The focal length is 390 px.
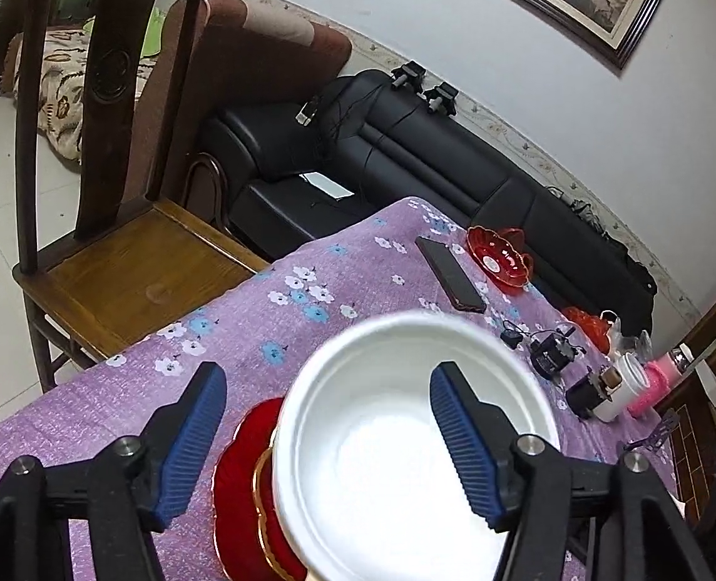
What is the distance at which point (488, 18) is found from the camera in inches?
54.04

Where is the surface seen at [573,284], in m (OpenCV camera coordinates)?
(0.942, -0.011, 1.489)

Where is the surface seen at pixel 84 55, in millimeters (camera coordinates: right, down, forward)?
(-1363, -1169, 1291)

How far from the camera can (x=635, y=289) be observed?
143.0 centimetres

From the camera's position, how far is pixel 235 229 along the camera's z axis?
1.319 m

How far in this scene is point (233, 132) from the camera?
119.9cm

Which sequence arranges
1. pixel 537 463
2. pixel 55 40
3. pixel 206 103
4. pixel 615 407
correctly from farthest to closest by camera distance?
pixel 55 40
pixel 206 103
pixel 615 407
pixel 537 463

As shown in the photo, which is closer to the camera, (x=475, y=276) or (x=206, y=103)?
(x=475, y=276)

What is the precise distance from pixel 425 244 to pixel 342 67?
147.6 centimetres

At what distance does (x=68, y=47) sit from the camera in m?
1.283

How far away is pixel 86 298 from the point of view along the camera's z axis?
530mm

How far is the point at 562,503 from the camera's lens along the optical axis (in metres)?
0.058

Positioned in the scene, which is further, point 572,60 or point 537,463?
point 572,60

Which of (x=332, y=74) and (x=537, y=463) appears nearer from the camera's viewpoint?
(x=537, y=463)

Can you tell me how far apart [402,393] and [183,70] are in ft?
2.402

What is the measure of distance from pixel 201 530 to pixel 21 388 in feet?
3.124

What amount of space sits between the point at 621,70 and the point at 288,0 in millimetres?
1756

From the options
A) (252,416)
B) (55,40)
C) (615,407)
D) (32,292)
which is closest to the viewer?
(252,416)

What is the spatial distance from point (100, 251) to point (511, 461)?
0.754 metres

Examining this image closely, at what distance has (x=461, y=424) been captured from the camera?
0.092 meters

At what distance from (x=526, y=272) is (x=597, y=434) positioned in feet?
1.201

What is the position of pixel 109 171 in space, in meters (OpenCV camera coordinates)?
(-0.446, -0.210, 0.564)

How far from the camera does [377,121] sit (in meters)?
1.525
